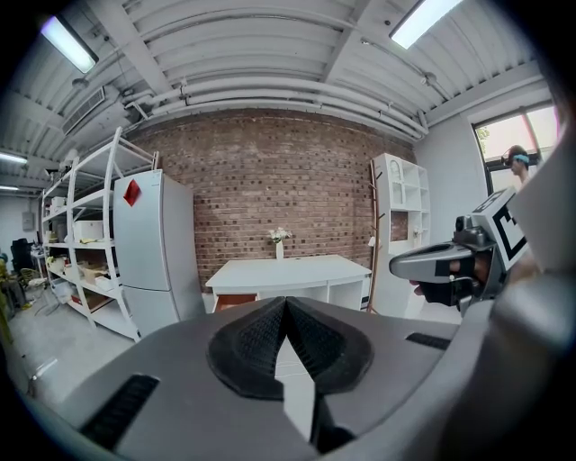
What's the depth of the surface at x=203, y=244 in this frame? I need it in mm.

About 1336 mm from the camera.

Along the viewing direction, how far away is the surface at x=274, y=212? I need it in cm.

Its depth is about 142.6 cm.

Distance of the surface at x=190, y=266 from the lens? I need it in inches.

It's 44.6 in away.

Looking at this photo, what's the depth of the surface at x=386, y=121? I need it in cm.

Roughly 144.4 cm from the viewpoint.

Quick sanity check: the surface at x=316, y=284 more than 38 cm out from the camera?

yes

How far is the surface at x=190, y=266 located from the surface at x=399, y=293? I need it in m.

Looks like 2.103 m.

